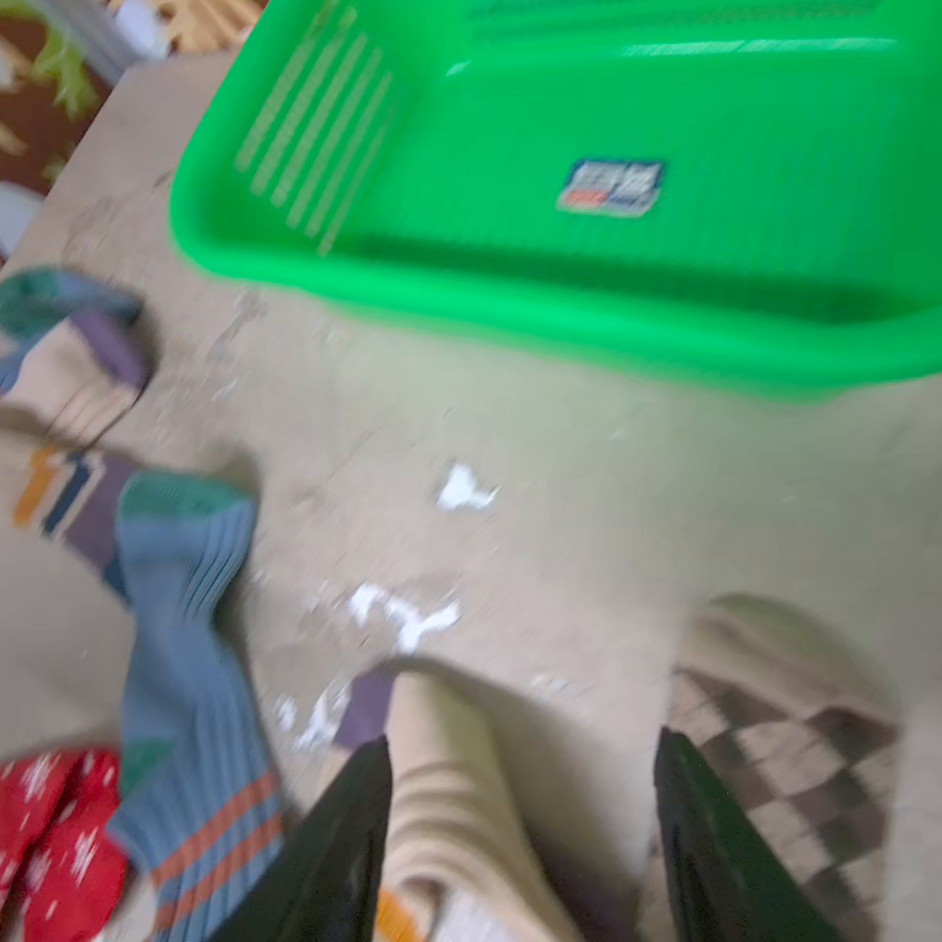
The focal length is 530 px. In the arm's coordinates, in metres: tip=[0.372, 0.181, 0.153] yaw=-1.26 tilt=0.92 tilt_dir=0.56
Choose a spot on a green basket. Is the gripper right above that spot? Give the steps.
Green basket: at (796, 191)
Where the gripper would land: (623, 743)
Gap right in the image ≈ 0.105 m
Gap up in the image ≈ 0.236 m
Image right, in the arm's axes = (cos(yaw), sin(yaw)) = (cos(-1.26), sin(-1.26)) = (0.306, -0.952)
Image up, in the arm's axes = (-sin(yaw), cos(yaw)) = (0.952, 0.306)
Move = gap right × image right + gap up × image up = 0.105 × (0.306, -0.952) + 0.236 × (0.952, 0.306) = (0.257, -0.028) m
Target = tip + move = (0.372, 0.181) + (0.257, -0.028) = (0.629, 0.153) m
Distance to move = √(0.257² + (-0.028)²) = 0.259 m
Lined up (within 0.02 m)? 0.259 ≥ 0.02, so no
